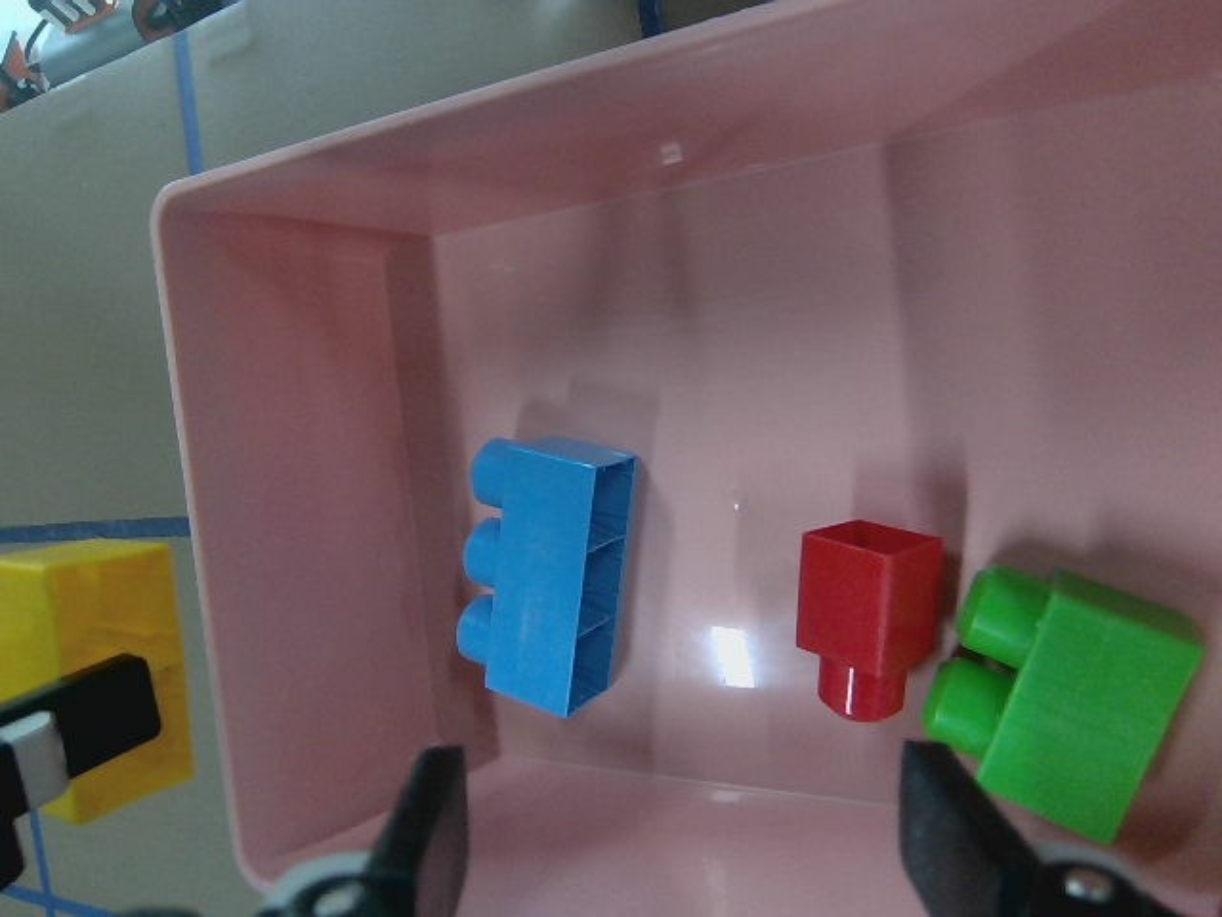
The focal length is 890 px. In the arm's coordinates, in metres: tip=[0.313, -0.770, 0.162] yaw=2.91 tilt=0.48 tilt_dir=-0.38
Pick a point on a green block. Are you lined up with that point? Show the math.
Green block: at (1062, 730)
Spot straight below the gripper: (845, 626)
Offset right in the image ≈ 0.059 m
Offset up in the image ≈ -0.024 m
Image right, in the arm's axes = (cos(yaw), sin(yaw)) = (cos(2.91), sin(2.91)) = (-0.973, 0.230)
Image up, in the arm's axes = (-sin(yaw), cos(yaw)) = (-0.230, -0.973)
Move = offset right × image right + offset up × image up = 0.059 × (-0.973, 0.230) + (-0.024) × (-0.230, -0.973) = (-0.052, 0.037) m
Goal = tip + move = (0.313, -0.770) + (-0.052, 0.037) = (0.261, -0.733) m
Length of the move = √((-0.052)² + 0.037²) = 0.064 m
Lined up (within 0.02 m)? 0.064 ≥ 0.02, so no
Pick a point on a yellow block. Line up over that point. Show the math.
Yellow block: at (83, 602)
Spot straight below the gripper: (845, 626)
Offset right in the image ≈ -0.183 m
Offset up in the image ≈ 0.017 m
Image right, in the arm's axes = (cos(yaw), sin(yaw)) = (cos(2.91), sin(2.91)) = (-0.973, 0.230)
Image up, in the arm's axes = (-sin(yaw), cos(yaw)) = (-0.230, -0.973)
Move = offset right × image right + offset up × image up = -0.183 × (-0.973, 0.230) + 0.017 × (-0.230, -0.973) = (0.174, -0.059) m
Goal = tip + move = (0.313, -0.770) + (0.174, -0.059) = (0.487, -0.829) m
Length of the move = √(0.174² + (-0.059)²) = 0.184 m
Lined up before the move (within 0.02 m)? 0.184 ≥ 0.02, so no
